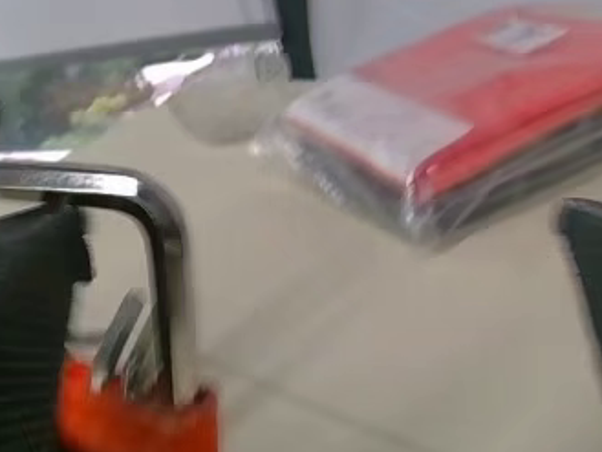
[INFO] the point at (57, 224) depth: 3.7 inches.
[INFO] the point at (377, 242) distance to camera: 18.2 inches.
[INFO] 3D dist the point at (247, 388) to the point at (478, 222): 6.3 inches.
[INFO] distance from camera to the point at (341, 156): 17.8 inches.
